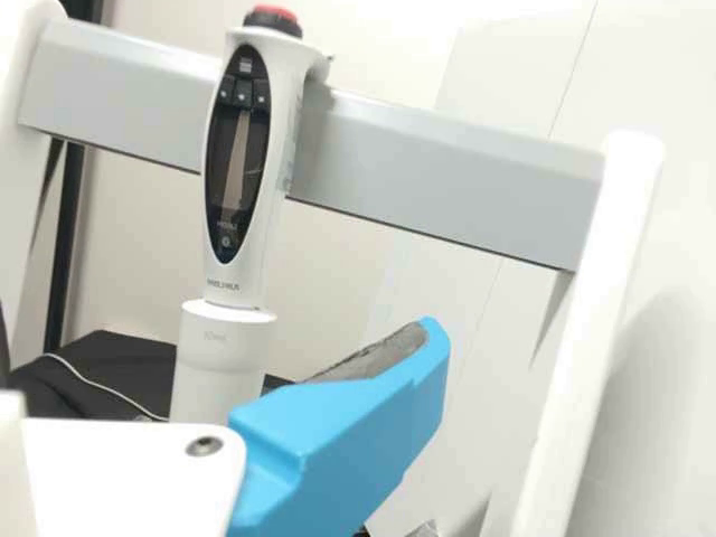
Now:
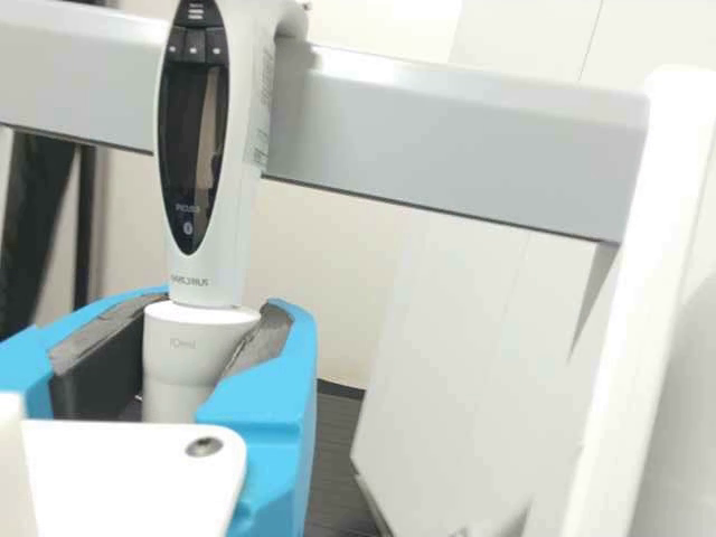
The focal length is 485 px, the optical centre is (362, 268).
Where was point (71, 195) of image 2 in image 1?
[54, 191]
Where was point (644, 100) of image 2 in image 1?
[601, 156]
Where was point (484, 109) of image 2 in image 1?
[472, 155]
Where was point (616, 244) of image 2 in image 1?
[572, 272]
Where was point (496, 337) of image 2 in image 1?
[469, 348]
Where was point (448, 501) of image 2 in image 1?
[416, 497]
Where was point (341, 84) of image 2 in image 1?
[355, 125]
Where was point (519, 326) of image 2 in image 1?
[490, 339]
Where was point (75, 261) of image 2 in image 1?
[55, 253]
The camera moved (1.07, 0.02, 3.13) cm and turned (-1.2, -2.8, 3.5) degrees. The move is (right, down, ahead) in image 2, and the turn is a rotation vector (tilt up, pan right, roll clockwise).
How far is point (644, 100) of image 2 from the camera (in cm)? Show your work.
In image 1: (601, 156)
Lens distortion: small
Corrected for the turn = (601, 156) rotated by (1.2, 2.8, -3.5) degrees = (625, 127)
Disparity in y = 127 - 100 = 27 px
Pixels from centre = 127 - 268 = -141 px
Depth = (focal length * move down - pixels from centre * move ahead) / disparity = (485 * 0.02 - (-141) * 3.13) / 27 = (9.7 - (-441.33)) / 27 = 451.03 / 27 = 16.7 cm
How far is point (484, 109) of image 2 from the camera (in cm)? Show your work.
In image 1: (472, 155)
Lens distortion: small
Corrected for the turn = (472, 155) rotated by (1.2, 2.8, -3.5) degrees = (490, 135)
Disparity in y = 135 - 109 = 26 px
Pixels from centre = 135 - 268 = -133 px
Depth = (focal length * move down - pixels from centre * move ahead) / disparity = (485 * 0.02 - (-133) * 3.13) / 26 = (9.7 - (-416.29)) / 26 = 425.99 / 26 = 16.4 cm
